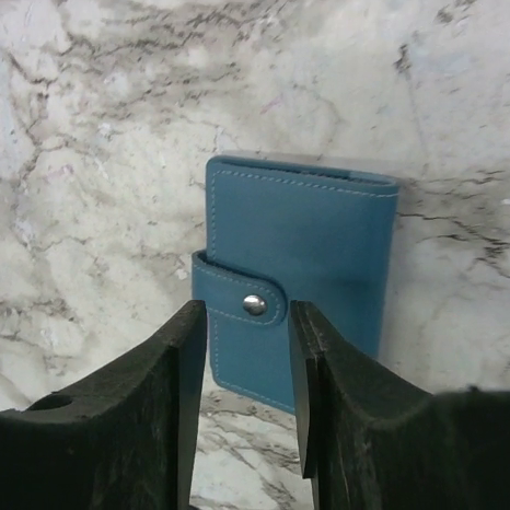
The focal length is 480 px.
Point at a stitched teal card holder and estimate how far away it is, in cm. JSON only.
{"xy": [300, 219], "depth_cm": 17.1}
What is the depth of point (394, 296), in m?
0.184
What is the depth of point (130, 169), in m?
0.215
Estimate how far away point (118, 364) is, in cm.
9.3
